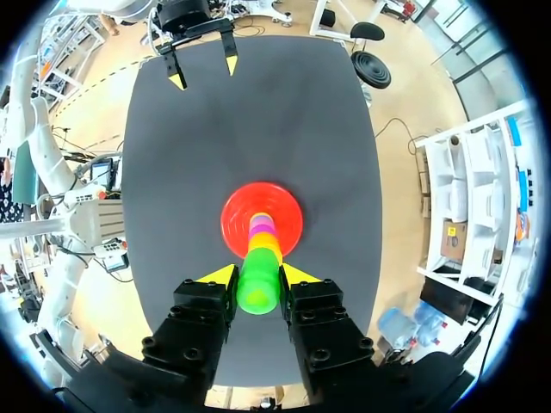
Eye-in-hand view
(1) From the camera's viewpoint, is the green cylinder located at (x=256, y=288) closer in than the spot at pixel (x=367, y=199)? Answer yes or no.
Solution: Yes
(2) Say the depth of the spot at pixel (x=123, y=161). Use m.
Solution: Its depth is about 0.388 m.
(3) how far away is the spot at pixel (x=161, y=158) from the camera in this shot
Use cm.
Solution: Looks like 38.7 cm.
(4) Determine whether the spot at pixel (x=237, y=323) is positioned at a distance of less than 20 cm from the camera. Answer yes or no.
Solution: No
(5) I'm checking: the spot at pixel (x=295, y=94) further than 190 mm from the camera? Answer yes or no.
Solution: Yes
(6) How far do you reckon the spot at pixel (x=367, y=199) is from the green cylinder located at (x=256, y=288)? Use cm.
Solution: Roughly 38.0 cm.
